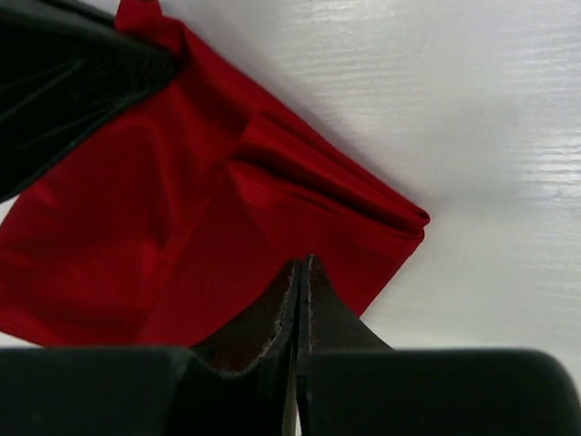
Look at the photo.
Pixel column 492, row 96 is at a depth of 6.0 inches.
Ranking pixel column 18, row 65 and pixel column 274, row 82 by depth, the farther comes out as pixel column 274, row 82.
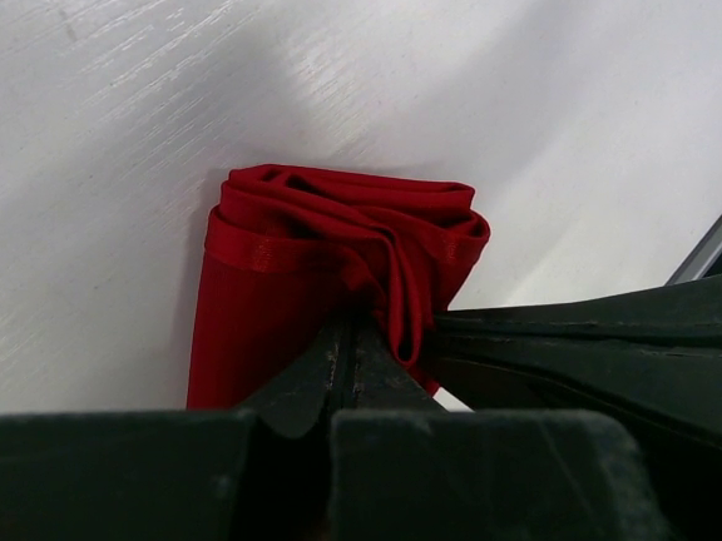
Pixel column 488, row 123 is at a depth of 6.4 inches.
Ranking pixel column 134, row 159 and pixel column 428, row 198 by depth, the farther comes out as pixel column 428, row 198.
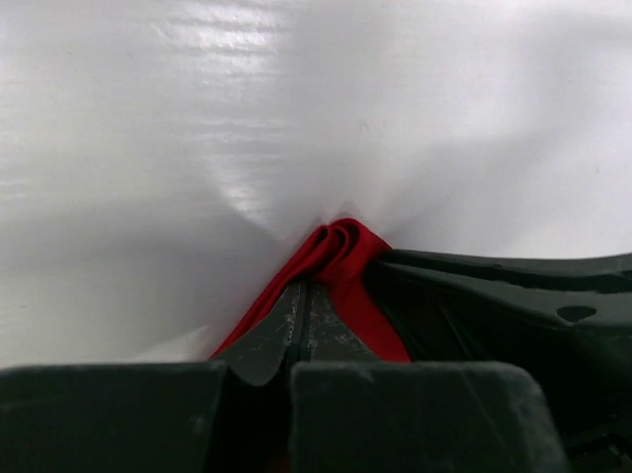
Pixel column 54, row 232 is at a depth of 4.3 inches.
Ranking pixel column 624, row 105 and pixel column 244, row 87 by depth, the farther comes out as pixel column 624, row 105.
